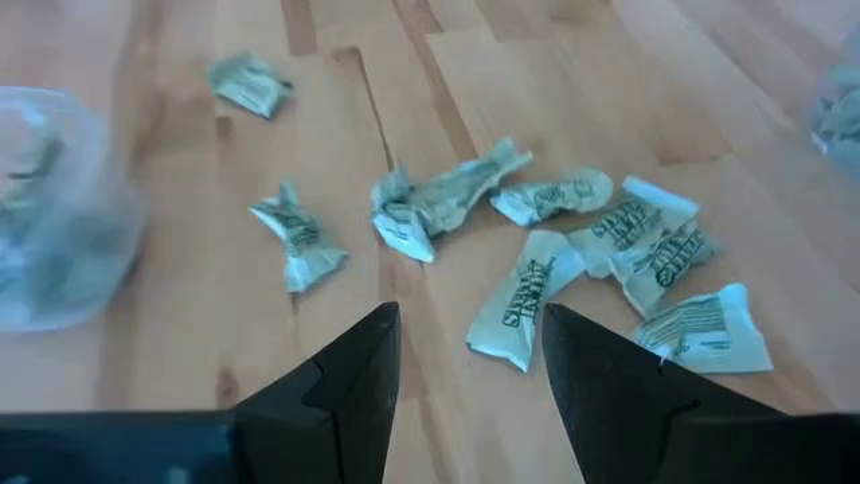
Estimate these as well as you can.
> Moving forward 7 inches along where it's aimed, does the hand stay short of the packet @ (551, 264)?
no
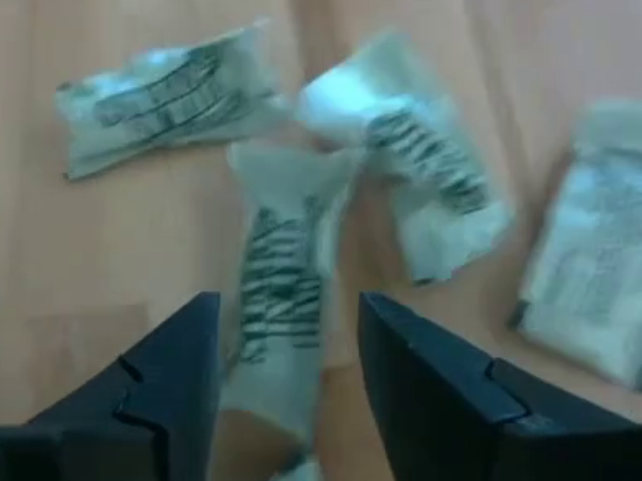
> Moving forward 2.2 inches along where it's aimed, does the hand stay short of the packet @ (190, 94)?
no
